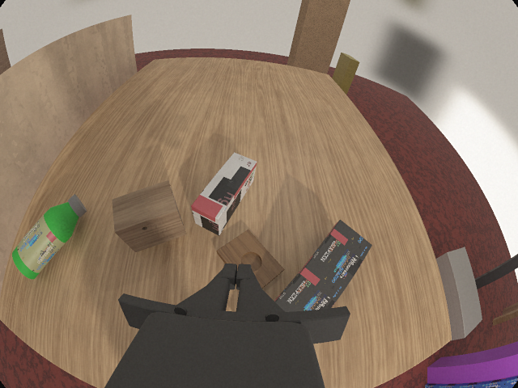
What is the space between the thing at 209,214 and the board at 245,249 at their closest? approximately 16 millimeters
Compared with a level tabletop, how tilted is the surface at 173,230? approximately 90°
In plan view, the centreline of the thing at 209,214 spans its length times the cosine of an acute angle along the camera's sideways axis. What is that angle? approximately 66°
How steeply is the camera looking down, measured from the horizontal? approximately 52°
